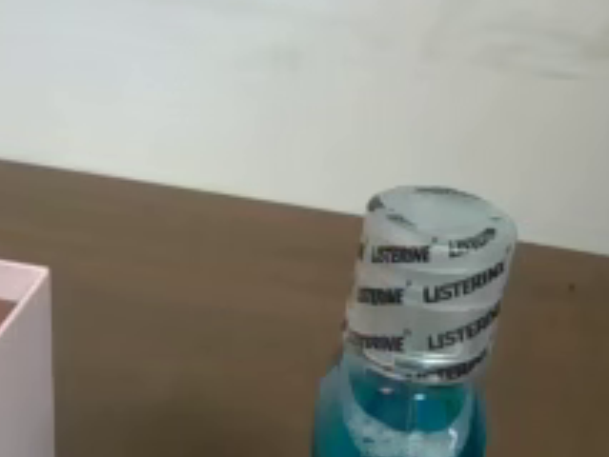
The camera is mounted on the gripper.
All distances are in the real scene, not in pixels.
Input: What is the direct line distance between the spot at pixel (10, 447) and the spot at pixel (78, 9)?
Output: 365 mm
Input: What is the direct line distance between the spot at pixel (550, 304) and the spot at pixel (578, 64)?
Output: 150 mm
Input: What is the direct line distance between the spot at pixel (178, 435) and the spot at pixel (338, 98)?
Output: 283 mm
